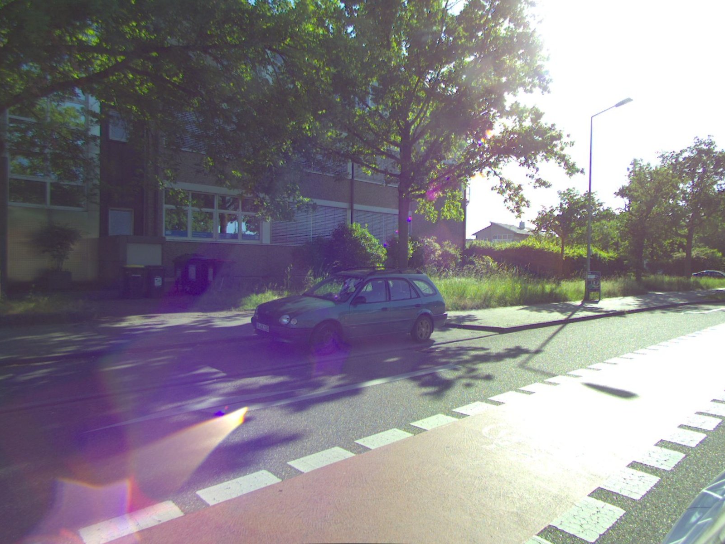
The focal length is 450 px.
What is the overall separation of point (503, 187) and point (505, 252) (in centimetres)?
1122

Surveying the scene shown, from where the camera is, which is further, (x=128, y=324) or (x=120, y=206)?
(x=120, y=206)

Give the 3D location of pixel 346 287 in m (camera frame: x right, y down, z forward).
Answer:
(-0.35, 0.33, 9.77)

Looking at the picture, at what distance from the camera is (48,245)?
14.1 metres

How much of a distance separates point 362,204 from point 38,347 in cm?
2007

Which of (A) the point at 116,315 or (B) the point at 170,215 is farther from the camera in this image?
(B) the point at 170,215

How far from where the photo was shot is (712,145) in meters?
37.6

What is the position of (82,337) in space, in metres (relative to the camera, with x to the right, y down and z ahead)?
(-4.88, 1.10, 7.79)

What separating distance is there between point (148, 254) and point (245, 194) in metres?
8.05

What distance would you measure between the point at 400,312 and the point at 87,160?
1098 centimetres

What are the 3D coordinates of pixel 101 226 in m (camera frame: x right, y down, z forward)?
(-10.31, -1.73, 17.61)

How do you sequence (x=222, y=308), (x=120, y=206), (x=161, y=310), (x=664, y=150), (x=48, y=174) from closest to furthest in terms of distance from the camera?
(x=161, y=310) → (x=222, y=308) → (x=48, y=174) → (x=120, y=206) → (x=664, y=150)

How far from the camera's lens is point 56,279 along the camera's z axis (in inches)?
560

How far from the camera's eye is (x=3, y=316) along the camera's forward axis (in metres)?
8.36

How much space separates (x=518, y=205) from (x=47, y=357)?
56.7 ft

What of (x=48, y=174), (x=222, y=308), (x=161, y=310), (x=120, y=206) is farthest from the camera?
(x=120, y=206)

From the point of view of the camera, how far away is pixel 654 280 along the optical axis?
30.9m

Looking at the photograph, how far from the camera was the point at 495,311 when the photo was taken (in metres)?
14.2

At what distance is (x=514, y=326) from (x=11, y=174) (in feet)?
56.0

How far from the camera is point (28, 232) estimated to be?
15514 millimetres

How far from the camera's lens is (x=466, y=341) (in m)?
9.48

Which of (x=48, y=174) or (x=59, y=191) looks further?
(x=59, y=191)

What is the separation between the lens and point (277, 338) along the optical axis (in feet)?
25.1
